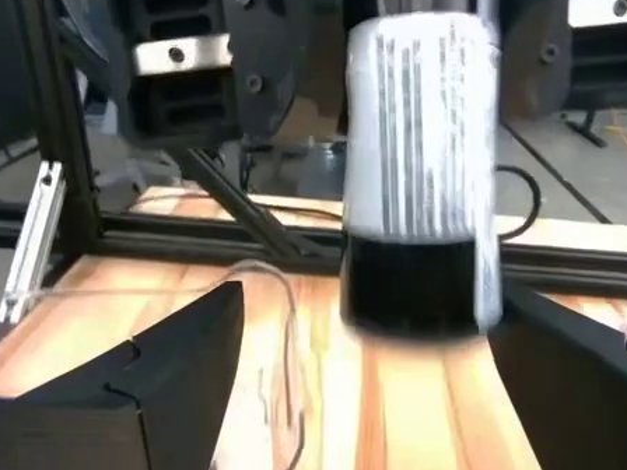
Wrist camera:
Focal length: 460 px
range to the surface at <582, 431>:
0.070 metres.
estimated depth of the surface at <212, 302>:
0.093 metres.
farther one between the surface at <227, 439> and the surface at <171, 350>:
The surface at <227, 439>.
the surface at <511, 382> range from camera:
0.092 metres.
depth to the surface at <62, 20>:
0.380 metres.
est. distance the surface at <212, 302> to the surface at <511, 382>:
0.063 metres.
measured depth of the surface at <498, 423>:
0.332 metres.
